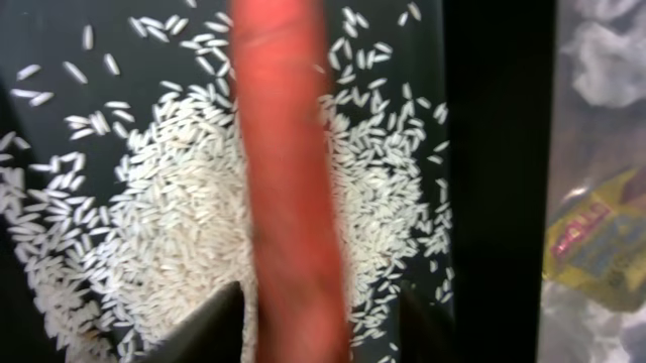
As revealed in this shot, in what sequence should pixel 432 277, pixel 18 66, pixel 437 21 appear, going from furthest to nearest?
pixel 432 277
pixel 437 21
pixel 18 66

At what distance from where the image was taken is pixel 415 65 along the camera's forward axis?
13.2 cm

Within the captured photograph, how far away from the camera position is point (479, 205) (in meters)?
0.144

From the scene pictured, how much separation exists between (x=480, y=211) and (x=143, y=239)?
5.41 inches

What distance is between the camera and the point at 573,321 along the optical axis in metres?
0.158

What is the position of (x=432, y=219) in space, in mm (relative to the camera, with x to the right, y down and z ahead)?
(50, 17, 152)

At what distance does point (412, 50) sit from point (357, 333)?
12.8 centimetres

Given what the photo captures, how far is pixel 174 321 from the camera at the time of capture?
5.04 inches

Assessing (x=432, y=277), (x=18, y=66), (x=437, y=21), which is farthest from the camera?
(x=432, y=277)

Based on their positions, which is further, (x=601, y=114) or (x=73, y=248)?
(x=601, y=114)

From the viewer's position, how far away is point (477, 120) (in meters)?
0.133

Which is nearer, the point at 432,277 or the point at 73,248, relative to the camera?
the point at 73,248

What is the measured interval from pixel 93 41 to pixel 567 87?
0.607 ft

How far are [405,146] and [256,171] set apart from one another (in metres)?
0.069

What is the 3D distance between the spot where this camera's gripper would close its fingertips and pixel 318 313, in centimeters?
1.1

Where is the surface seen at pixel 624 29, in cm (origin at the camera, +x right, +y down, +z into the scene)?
(12.5, -6.4, 13.5)

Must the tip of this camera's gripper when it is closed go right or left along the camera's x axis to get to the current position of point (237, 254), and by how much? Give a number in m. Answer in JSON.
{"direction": "left", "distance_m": 0.033}

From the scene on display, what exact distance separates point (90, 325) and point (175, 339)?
0.281 feet

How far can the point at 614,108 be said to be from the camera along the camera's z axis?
0.148 meters

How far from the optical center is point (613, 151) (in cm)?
15.8

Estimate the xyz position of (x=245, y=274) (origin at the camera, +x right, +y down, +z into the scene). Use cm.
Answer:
(-3.1, 3.7, 13.2)

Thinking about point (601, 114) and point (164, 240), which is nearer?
point (164, 240)

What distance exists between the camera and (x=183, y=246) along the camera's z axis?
12.2cm

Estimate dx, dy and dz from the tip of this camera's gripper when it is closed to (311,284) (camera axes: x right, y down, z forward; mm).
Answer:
(-3, -2, 7)

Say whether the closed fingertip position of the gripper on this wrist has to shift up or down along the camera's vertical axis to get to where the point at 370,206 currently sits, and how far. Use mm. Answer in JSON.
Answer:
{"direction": "up", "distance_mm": 23}

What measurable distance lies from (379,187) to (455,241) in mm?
51

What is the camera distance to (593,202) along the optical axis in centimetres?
16.2
